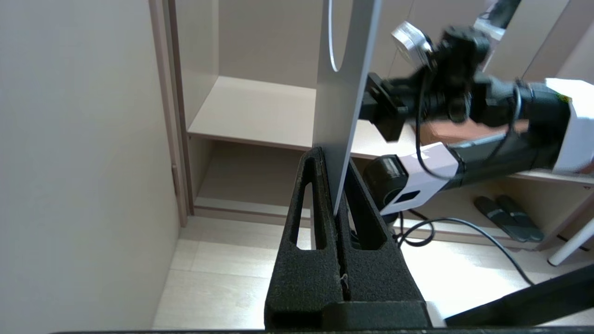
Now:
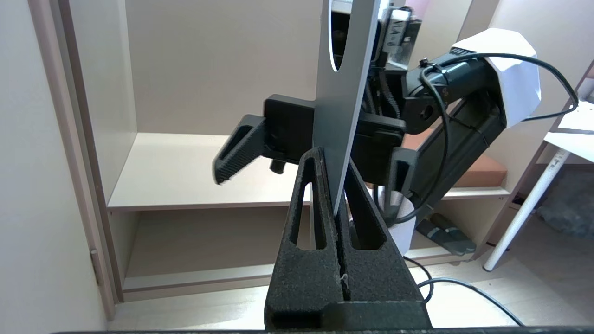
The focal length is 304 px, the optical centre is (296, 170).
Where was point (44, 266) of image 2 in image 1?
[139, 162]
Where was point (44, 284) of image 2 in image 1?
[138, 175]
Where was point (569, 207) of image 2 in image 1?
out of view
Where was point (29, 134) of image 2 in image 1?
[135, 57]
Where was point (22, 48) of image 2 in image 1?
out of view
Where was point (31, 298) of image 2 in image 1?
[129, 181]
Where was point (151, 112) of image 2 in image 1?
[232, 57]
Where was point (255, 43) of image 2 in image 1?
out of view
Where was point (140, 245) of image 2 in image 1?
[212, 174]
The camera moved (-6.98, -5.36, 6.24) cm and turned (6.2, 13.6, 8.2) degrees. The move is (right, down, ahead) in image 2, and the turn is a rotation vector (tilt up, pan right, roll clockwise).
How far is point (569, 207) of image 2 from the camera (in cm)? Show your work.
Same point in image 1: out of view, so can't triangulate
Depth ≈ 169.0 cm
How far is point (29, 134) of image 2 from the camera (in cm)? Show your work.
Same point in image 1: (135, 57)
Lens distortion: small
With the camera's turn undone = (135, 57) rotated by (-6.2, -13.6, -8.2) degrees = (20, 109)
Disparity in y = 109 - 134 = -25 px
Pixels from centre = 109 - 170 = -61 px
Depth = (focal length * move down - pixels from centre * move ahead) / disparity = (304 * (-5.36) - (-61) * 6.24) / (-25) = (-1629.44 - (-380.64)) / (-25) = -1248.8 / (-25) = 50.0 cm
